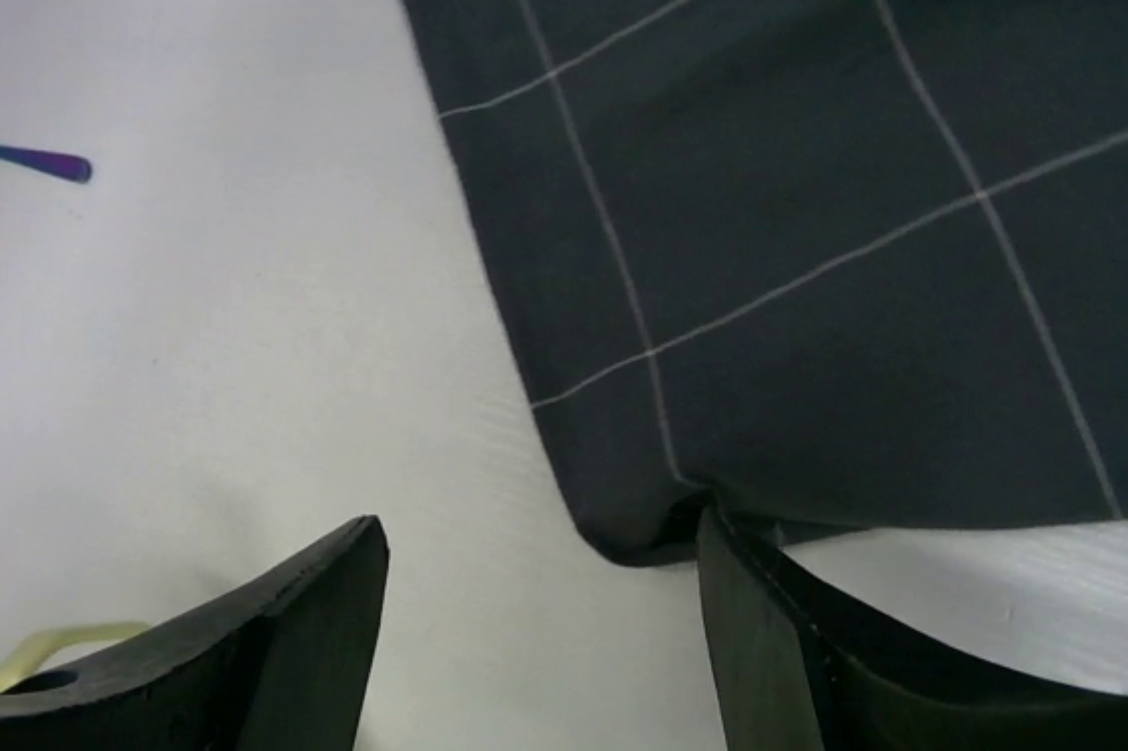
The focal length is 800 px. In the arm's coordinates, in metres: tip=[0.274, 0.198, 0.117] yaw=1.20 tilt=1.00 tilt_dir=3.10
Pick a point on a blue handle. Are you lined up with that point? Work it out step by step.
Blue handle: at (15, 153)
Where the gripper would land, going straight down: (677, 508)
Offset right in the image ≈ -0.317 m
Offset up in the image ≈ 0.160 m
Image right, in the arm's axes = (cos(yaw), sin(yaw)) = (cos(1.20), sin(1.20)) = (0.362, 0.932)
Image up, in the arm's axes = (-sin(yaw), cos(yaw)) = (-0.932, 0.362)
Move = offset right × image right + offset up × image up = -0.317 × (0.362, 0.932) + 0.160 × (-0.932, 0.362) = (-0.264, -0.238) m
New position = tip + move = (0.274, 0.198) + (-0.264, -0.238) = (0.010, -0.040) m
Length of the move = √((-0.264)² + (-0.238)²) = 0.355 m
Lined up (within 0.02 m)? 0.355 ≥ 0.02, so no
